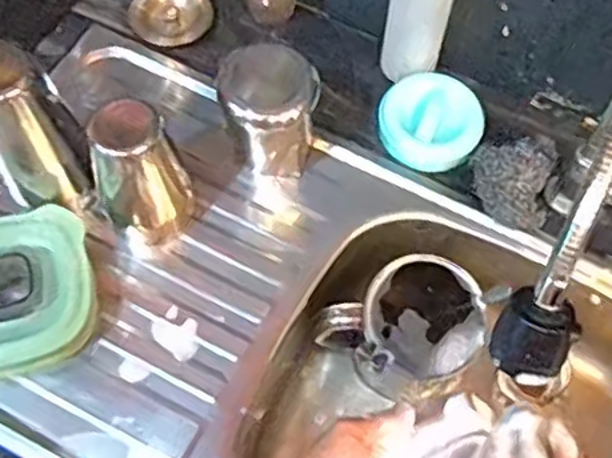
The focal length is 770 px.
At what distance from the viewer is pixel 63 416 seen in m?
0.669

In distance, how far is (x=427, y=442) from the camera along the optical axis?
20.64 inches

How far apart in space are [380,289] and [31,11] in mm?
513

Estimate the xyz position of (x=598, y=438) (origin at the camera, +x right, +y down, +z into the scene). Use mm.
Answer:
(300, 215, 774)

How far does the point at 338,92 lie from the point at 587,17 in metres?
0.277

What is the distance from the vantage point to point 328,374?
0.795 m

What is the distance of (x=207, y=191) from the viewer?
0.752 m

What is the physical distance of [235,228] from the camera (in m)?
0.813

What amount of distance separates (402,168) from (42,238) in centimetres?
34.5

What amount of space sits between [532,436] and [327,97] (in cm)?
47.1

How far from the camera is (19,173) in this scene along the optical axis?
2.307 ft

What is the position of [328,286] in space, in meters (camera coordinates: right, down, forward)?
(0.023, 0.056, 0.745)

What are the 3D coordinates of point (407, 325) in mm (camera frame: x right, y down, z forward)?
(93, 88, 697)

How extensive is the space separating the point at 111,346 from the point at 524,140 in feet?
1.409

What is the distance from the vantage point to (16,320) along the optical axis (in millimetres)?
659

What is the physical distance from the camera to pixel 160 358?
0.680 metres

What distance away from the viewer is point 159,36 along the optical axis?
850mm
